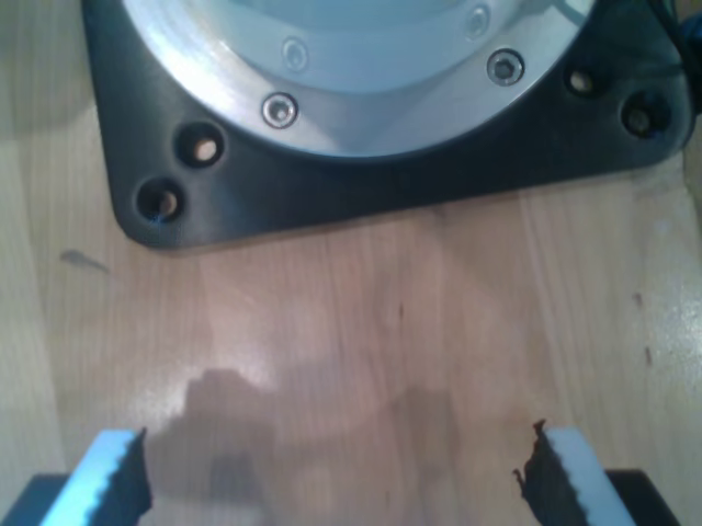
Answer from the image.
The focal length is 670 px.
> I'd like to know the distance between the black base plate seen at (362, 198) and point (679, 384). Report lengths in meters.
0.094 m
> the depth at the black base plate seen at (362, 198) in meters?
0.172 m
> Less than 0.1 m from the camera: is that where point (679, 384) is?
no
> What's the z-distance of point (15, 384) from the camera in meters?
0.175 m
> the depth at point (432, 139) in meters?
0.152 m
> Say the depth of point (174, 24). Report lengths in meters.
0.157 m
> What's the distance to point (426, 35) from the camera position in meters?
0.106 m
